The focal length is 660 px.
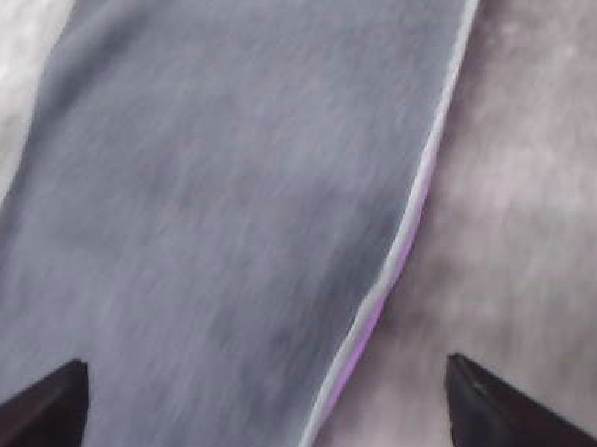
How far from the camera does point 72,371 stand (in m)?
0.116

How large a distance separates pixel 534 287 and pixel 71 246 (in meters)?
0.198

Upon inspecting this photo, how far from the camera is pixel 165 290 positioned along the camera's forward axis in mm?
252

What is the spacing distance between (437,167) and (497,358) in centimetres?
5.9

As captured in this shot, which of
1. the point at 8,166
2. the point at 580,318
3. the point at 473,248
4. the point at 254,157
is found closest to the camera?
the point at 580,318

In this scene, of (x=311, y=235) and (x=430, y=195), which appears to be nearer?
(x=430, y=195)

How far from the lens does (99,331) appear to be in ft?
0.872

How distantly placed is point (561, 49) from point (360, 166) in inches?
2.64

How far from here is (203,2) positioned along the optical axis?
0.945 feet

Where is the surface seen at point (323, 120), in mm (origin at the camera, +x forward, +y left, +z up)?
(232, -9, 36)

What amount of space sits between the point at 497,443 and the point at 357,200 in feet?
0.395

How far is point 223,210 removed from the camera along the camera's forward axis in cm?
24.7

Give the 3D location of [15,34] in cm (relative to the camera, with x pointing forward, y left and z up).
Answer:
(38.2, 16.6, 11.1)

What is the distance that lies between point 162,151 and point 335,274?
0.106m

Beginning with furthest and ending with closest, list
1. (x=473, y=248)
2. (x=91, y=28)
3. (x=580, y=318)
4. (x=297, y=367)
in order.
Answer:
1. (x=91, y=28)
2. (x=297, y=367)
3. (x=473, y=248)
4. (x=580, y=318)

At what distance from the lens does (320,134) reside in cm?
23.1

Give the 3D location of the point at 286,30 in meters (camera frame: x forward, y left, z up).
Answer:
(0.255, 0.005, 0.074)

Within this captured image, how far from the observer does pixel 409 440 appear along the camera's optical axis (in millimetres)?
183

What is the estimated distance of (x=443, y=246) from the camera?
194 millimetres

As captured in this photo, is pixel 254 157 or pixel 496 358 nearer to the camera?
pixel 496 358

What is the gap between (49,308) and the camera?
0.940 feet

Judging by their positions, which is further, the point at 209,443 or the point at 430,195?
the point at 209,443

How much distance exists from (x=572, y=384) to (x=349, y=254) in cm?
7.4
